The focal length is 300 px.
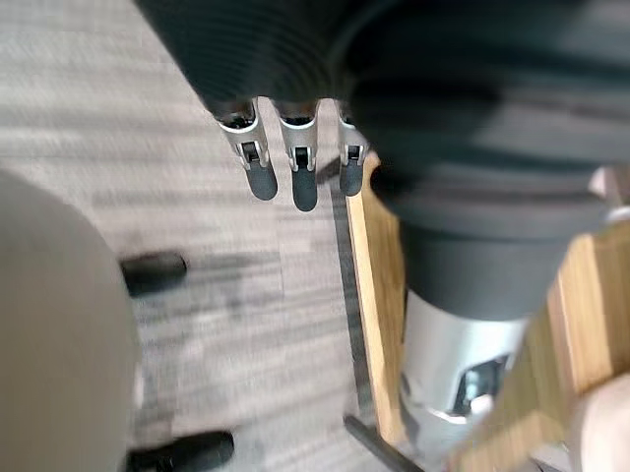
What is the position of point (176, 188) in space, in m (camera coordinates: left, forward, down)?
(0.275, 0.545, -0.102)

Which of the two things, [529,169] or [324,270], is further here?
[324,270]

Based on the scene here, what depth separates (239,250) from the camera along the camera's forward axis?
58.6 cm

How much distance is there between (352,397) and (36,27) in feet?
2.99

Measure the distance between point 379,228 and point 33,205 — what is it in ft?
1.70

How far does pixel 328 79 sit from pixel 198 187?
0.56 metres

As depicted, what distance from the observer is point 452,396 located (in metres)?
0.08

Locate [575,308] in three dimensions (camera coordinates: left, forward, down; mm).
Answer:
(-230, 275, 60)

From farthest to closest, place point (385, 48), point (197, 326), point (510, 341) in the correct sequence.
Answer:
point (197, 326), point (510, 341), point (385, 48)

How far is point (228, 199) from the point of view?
0.58 metres

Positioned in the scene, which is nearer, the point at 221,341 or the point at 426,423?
the point at 426,423

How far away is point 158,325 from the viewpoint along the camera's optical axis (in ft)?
1.69

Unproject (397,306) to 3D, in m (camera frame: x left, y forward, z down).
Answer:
(-0.144, 0.600, 0.127)

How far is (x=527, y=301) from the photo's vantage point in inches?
2.50

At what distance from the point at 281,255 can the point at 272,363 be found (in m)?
0.22

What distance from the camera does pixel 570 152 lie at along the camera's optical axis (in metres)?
0.05

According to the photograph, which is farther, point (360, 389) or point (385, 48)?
point (360, 389)

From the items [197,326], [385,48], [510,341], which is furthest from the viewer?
[197,326]

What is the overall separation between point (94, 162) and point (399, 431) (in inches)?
28.68

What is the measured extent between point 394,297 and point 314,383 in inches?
9.88

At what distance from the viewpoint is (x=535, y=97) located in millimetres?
41

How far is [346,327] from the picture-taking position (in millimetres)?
676

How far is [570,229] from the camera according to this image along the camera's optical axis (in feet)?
0.18
